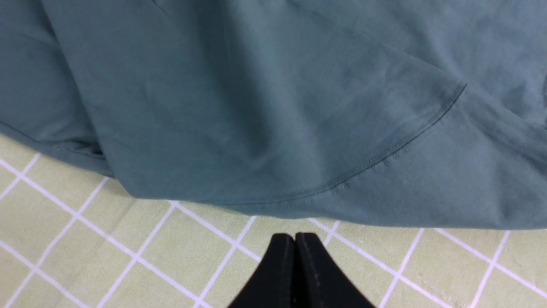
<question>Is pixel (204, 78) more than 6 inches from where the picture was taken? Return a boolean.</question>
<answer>True</answer>
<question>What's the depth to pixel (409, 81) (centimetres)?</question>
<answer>27.2 centimetres.</answer>
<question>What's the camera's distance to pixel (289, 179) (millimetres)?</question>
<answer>242 millimetres.</answer>
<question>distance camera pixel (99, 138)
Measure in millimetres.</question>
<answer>247 millimetres.</answer>
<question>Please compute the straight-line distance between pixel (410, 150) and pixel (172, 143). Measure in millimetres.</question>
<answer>156 millimetres.</answer>
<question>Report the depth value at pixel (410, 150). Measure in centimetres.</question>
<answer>25.5 centimetres.</answer>
